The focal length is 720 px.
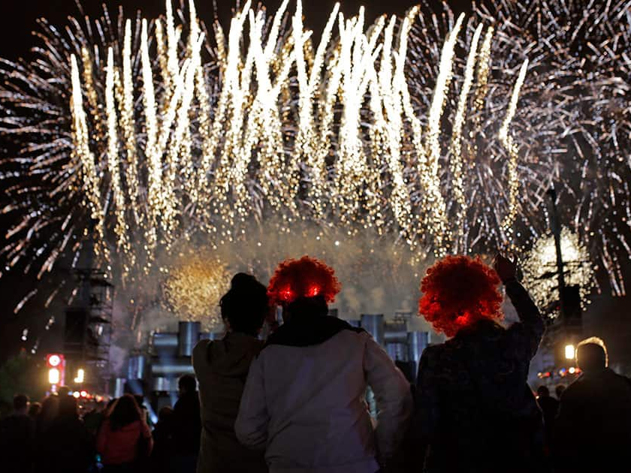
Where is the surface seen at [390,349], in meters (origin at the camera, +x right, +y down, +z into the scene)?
(3.40, 5.10, 32.31)

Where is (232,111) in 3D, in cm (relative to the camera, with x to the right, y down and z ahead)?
(-229, -345, 1979)

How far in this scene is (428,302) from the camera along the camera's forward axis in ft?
12.6

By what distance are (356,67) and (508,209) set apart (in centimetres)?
601

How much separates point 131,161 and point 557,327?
1328 centimetres

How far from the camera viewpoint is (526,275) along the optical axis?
2200 cm

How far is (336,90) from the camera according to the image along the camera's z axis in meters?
18.9

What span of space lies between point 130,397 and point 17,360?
5482cm

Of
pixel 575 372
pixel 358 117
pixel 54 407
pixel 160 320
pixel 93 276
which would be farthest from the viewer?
pixel 160 320

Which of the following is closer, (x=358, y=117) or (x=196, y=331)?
(x=358, y=117)

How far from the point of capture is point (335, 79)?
1880 cm

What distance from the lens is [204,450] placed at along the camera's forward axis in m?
3.80

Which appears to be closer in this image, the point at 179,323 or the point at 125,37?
the point at 125,37

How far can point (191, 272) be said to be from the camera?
1275 inches

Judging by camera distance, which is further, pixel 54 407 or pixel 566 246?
pixel 566 246

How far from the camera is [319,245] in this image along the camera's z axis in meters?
33.7

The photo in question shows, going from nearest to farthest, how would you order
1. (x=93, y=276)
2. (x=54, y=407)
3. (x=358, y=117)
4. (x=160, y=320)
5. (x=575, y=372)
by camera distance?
(x=54, y=407) → (x=575, y=372) → (x=358, y=117) → (x=93, y=276) → (x=160, y=320)

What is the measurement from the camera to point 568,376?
55.6 ft

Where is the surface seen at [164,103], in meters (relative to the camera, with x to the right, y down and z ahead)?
(-4.05, -3.57, 19.29)

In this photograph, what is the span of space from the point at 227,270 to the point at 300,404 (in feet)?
97.6

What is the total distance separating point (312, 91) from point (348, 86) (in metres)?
1.00

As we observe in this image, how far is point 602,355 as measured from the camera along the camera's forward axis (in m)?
4.71

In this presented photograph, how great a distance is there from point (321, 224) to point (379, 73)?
46.6 feet
